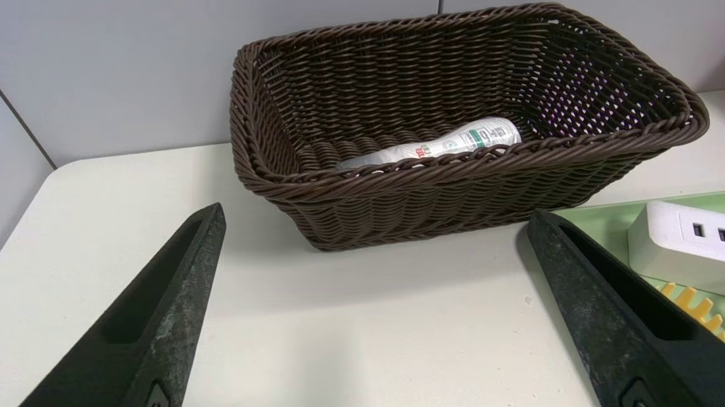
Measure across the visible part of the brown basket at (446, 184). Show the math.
True size ≈ 29.7 cm
Opposite edges: (232, 153), (689, 88)
Size in pixels = √((689 − 232)² + (153 − 88)²) = 462 px
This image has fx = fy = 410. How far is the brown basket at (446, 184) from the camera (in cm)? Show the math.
Depth = focal length × true size ÷ size in pixels = 410 × 29.7 ÷ 462 = 26.4 cm
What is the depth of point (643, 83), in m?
0.285
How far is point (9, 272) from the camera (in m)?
0.330
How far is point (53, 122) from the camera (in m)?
0.396
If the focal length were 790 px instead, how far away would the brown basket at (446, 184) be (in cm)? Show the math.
Depth = focal length × true size ÷ size in pixels = 790 × 29.7 ÷ 462 = 50.8 cm
